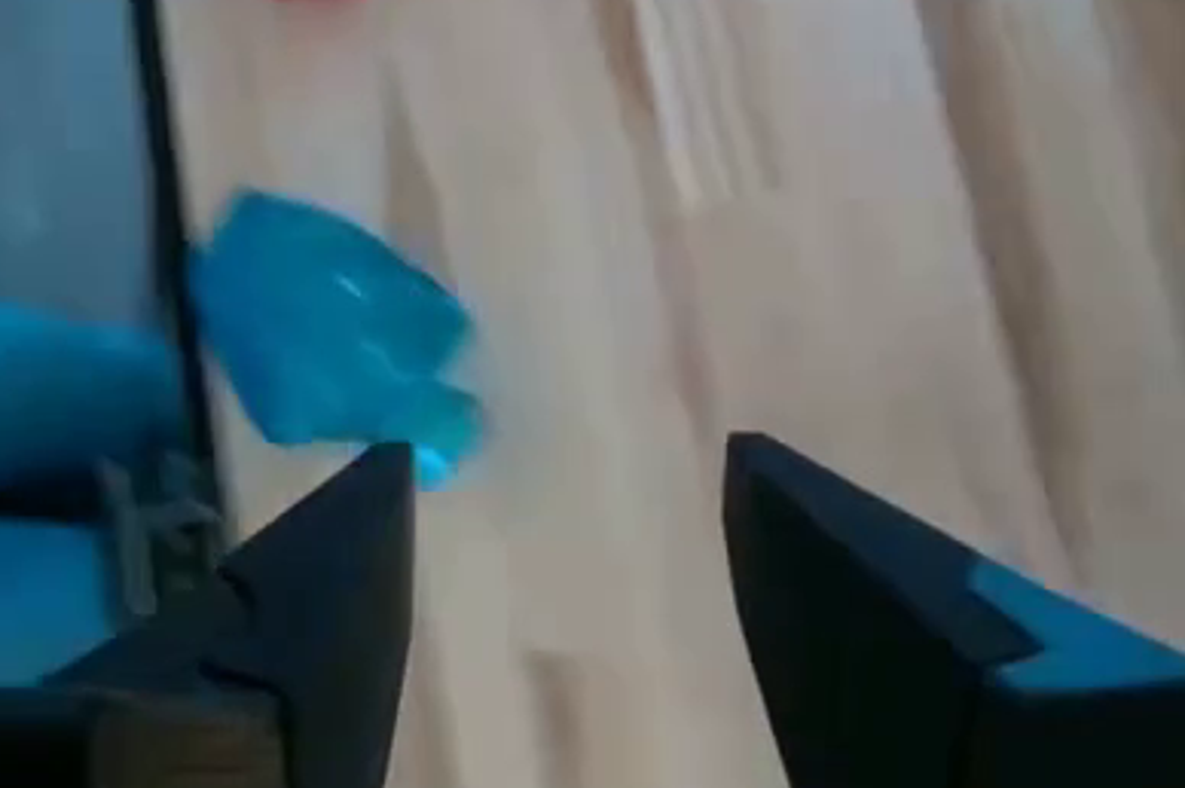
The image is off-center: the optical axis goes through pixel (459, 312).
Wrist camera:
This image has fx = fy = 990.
Question: Give the 3D coordinates of the teal vase relative to the camera origin, in centimetres, with the axis convention x right, y down, z forward.
Answer: (-5.0, 1.3, 35.3)

